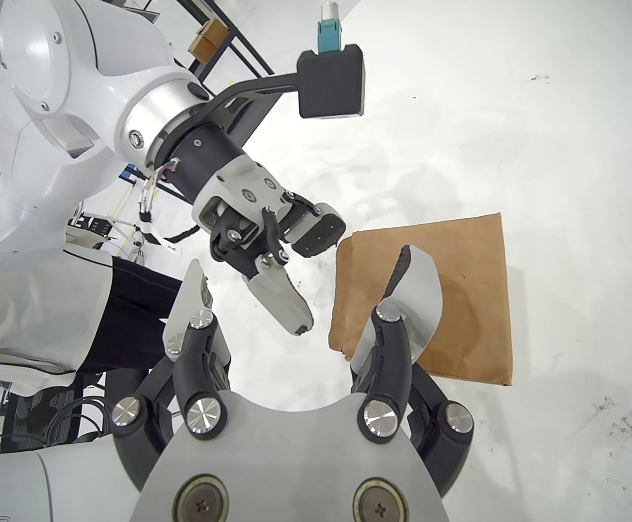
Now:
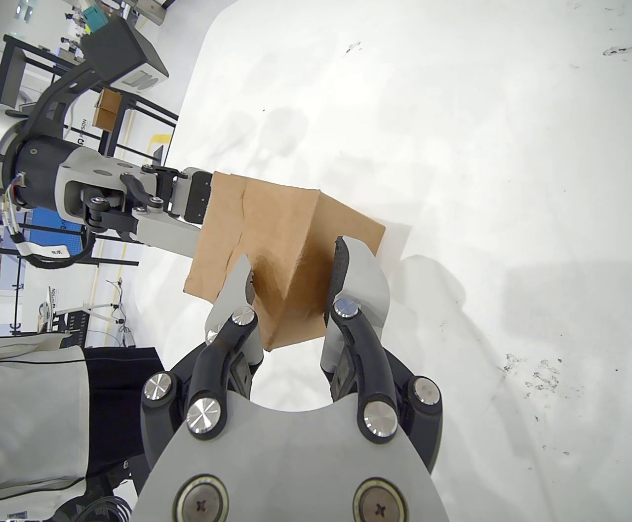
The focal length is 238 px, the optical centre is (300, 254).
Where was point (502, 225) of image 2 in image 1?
out of view
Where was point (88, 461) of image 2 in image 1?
[85, 357]
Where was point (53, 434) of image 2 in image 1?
[63, 322]
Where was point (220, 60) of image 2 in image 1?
[366, 34]
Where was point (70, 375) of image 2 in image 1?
[97, 275]
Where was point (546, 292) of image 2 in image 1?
out of view
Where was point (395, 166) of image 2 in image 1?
[549, 199]
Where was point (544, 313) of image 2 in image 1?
out of view
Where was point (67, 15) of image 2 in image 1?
out of view
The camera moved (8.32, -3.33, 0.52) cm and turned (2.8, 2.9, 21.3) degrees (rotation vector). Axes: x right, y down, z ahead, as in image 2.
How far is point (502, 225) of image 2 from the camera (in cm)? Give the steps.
In image 1: out of view, so can't triangulate
Estimated depth ≈ 11.9 cm
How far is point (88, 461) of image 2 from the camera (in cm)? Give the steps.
In image 1: (85, 357)
Lens distortion: too large to triangulate
Estimated depth ≈ 54.5 cm
